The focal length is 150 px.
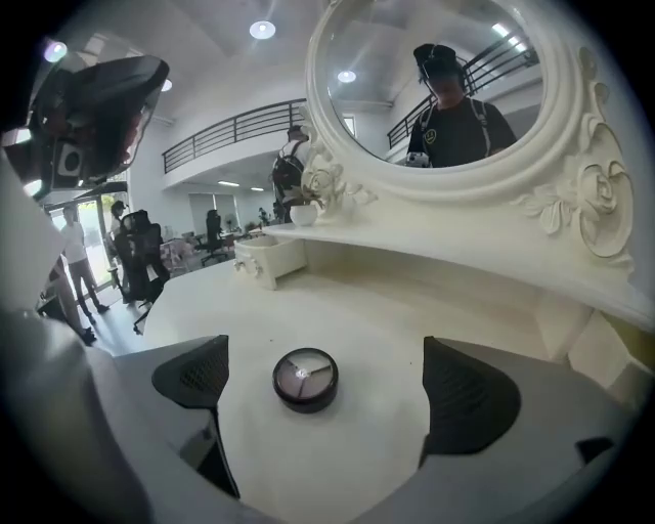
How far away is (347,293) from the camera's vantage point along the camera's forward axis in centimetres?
21.5

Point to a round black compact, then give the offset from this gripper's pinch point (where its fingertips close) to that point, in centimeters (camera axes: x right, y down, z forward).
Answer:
(304, 379), offset (-0.7, 2.4, -1.9)

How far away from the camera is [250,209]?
166.17 inches

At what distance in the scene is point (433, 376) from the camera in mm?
78

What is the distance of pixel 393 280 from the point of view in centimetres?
23.3

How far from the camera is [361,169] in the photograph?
0.916 feet

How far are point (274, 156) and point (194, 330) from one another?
12.602 feet

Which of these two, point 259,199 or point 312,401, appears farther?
point 259,199

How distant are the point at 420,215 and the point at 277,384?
10.61 inches

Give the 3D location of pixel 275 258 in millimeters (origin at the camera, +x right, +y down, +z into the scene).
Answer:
(-81, -8, 245)

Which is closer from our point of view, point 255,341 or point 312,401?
point 312,401

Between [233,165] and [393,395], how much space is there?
4.372 metres

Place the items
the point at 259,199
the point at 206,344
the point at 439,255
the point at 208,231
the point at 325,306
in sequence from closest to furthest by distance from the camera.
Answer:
the point at 206,344 → the point at 439,255 → the point at 325,306 → the point at 208,231 → the point at 259,199

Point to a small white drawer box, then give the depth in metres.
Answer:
(269, 258), 0.236 metres

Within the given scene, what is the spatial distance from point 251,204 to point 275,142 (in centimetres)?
205.8

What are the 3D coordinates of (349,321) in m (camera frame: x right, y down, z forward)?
(0.026, 0.064, 0.161)

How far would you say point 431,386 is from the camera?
7.8 centimetres

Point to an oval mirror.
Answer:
[450,92]

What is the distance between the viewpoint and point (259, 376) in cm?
10.4

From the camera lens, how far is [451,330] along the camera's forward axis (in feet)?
0.405
